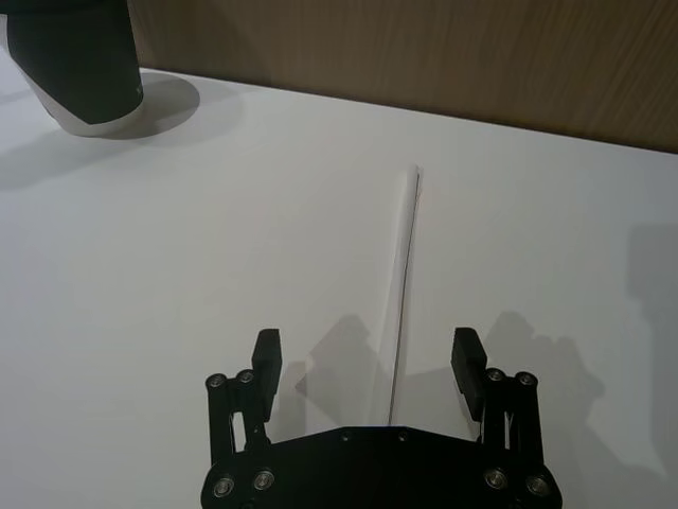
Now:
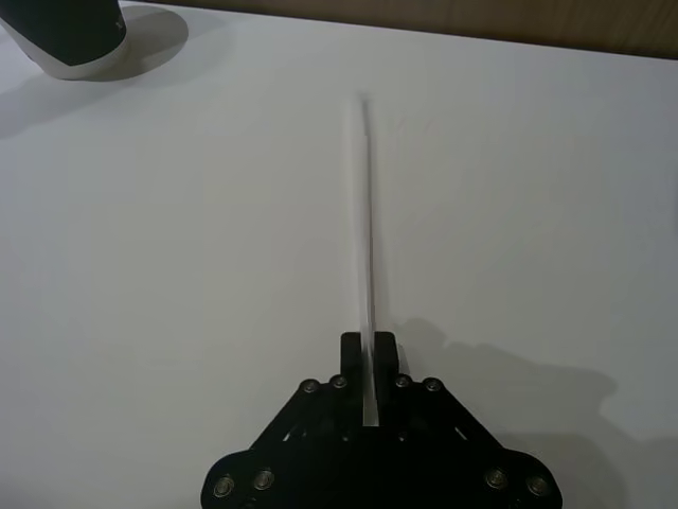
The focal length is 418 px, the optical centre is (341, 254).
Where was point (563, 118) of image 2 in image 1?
[541, 194]
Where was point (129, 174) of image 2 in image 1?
[141, 228]
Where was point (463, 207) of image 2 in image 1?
[457, 271]
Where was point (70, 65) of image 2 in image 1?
[89, 123]
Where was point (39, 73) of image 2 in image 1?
[57, 129]
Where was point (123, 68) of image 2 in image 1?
[137, 128]
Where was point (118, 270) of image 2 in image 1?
[126, 322]
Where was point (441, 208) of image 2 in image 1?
[437, 272]
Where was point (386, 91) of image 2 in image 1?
[383, 163]
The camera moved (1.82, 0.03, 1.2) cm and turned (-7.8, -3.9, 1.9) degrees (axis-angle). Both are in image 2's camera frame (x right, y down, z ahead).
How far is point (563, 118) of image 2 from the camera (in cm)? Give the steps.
In image 1: (541, 194)
Lens distortion: small
With the camera's turn undone = (541, 194) rotated by (7.8, 3.9, -1.9) degrees = (581, 123)
Shift in x = 581 - 563 = 18 px
Pixels from centre = 581 - 341 = 240 px
Depth = (focal length * move right - pixels from centre * move ahead) / shift = (418 * 1.82 - 240 * 1.2) / 18 = (760.76 - 288) / 18 = 472.76 / 18 = 26.3 cm
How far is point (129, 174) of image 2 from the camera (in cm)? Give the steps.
In image 1: (141, 228)
Lens distortion: small
With the camera's turn undone = (141, 228) rotated by (7.8, 3.9, -1.9) degrees = (170, 178)
Shift in x = 170 - 129 = 41 px
Pixels from centre = 170 - 341 = -171 px
Depth = (focal length * move right - pixels from centre * move ahead) / shift = (418 * 1.82 - (-171) * 1.2) / 41 = (760.76 - (-205.2)) / 41 = 965.96 / 41 = 23.6 cm
